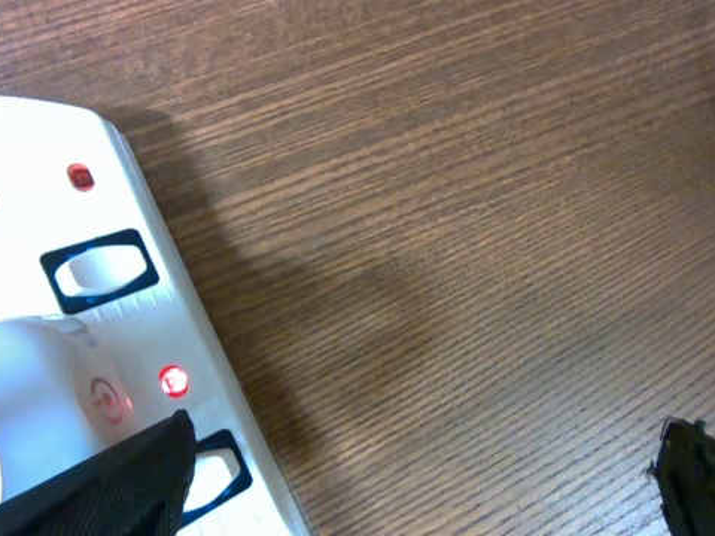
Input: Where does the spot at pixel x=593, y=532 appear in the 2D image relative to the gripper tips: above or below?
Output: Below.
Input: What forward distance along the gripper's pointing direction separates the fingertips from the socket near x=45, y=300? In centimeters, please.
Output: 2.3 centimetres.
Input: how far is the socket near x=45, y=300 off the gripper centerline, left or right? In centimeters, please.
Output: Left: 8.6 centimetres.
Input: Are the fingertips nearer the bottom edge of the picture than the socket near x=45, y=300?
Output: Yes.
